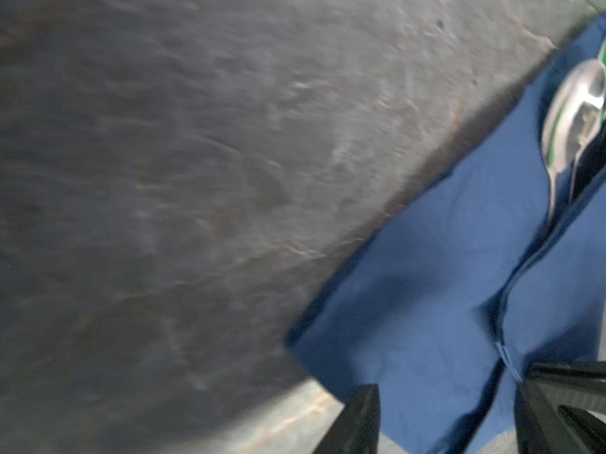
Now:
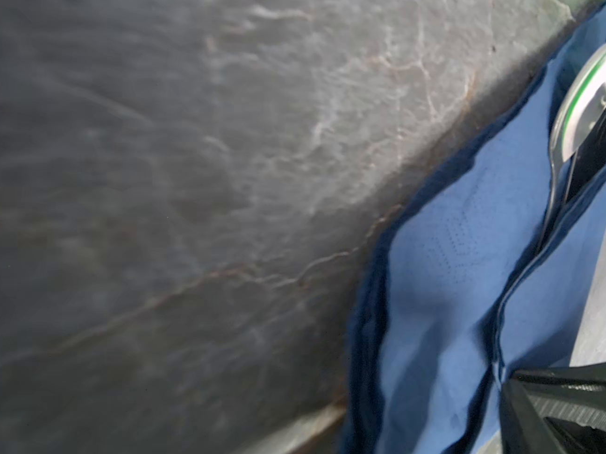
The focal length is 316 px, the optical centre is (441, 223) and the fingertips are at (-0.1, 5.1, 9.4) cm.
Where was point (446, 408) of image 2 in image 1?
[453, 377]
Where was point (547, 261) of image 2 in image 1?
[547, 257]
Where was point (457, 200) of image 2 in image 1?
[442, 200]
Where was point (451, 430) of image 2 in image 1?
[460, 398]
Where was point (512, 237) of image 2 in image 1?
[510, 234]
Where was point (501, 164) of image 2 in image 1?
[485, 171]
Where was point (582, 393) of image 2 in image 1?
[596, 383]
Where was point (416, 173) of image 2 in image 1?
[414, 181]
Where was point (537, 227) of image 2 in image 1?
[538, 227]
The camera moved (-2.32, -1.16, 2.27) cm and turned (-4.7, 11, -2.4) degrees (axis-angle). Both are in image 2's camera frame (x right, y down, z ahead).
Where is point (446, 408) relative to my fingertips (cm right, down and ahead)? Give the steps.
In image 1: (453, 377)
Lens distortion: small
With the camera's turn undone = (453, 377) rotated by (4.7, -11, 2.4) degrees = (387, 347)
Parallax in y = 347 − 408 = -61 px
Pixels from centre = 347 − 223 = 124 px
Depth = (focal length × move down − pixels from centre × move ahead) ÷ parallax = (316 × (-1.16) − 124 × 2.27) ÷ (-61) = (-366.56 − 281.48) ÷ (-61) = -648.04 ÷ (-61) = 10.6 cm
Right of the camera ≈ 0.2 cm
Down from the camera ≈ 5.8 cm
From the fingertips = (right, down, depth) − fingertips = (0.2, 5.8, 10.6) − (-0.1, 5.1, 9.4) = (0.3, 0.7, 1.2) cm
Between the fingers? maybe
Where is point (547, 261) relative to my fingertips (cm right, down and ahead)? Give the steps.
In image 1: (547, 257)
Lens distortion: small
With the camera's turn undone = (547, 257) rotated by (4.7, -11, 2.4) degrees = (482, 233)
Parallax in x = 482 − 547 = -65 px
Pixels from centre = 482 − 441 = 41 px
Depth = (focal length × move right − pixels from centre × move ahead) ÷ parallax = (316 × (-2.32) − 41 × 2.27) ÷ (-65) = (-733.12 − 93.07) ÷ (-65) = -826.19 ÷ (-65) = 12.7 cm
Right of the camera = (x − centre x) × depth ÷ focal length = (547 − 441) × 12.7 ÷ 316 = 4.3 cm
Down from the camera = (y − centre y) × depth ÷ focal length = (261 − 223) × 12.7 ÷ 316 = 1.5 cm
From the fingertips = (right, down, depth) − fingertips = (4.3, 1.5, 12.7) − (-0.1, 5.1, 9.4) = (4.4, -3.6, 3.3) cm
Between the fingers? no
